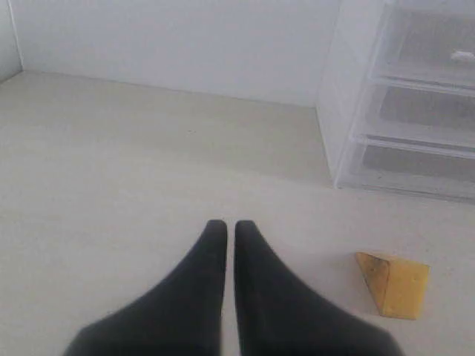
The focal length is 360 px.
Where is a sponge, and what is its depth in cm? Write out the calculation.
Position in the image: (393, 285)
Edge pixels: (365, 283), (424, 291)
Apparent span = √((424 - 365)² + (291 - 283)²) = 60 px
True span ≈ 5.1 cm
Depth = focal length · true span / apparent span = 360 · 5.1 / 60 = 30.6 cm
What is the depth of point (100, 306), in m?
0.304
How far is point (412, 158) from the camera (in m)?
0.452
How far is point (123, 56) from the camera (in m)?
0.669
